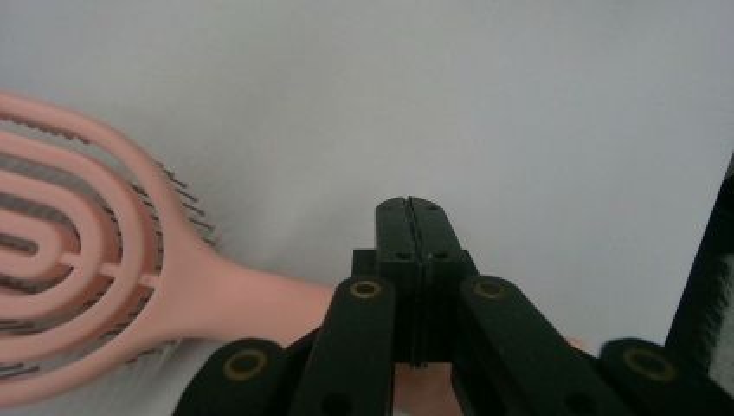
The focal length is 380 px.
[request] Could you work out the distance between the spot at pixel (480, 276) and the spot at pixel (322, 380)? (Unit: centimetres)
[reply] 3.9 cm
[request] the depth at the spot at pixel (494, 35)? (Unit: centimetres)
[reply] 16.0 cm
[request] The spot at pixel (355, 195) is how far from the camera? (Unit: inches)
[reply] 5.3 in
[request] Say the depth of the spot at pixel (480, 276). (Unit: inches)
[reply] 3.0 in
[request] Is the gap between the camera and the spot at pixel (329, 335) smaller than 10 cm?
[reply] yes
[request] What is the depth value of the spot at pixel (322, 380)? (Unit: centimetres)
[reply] 5.1 cm
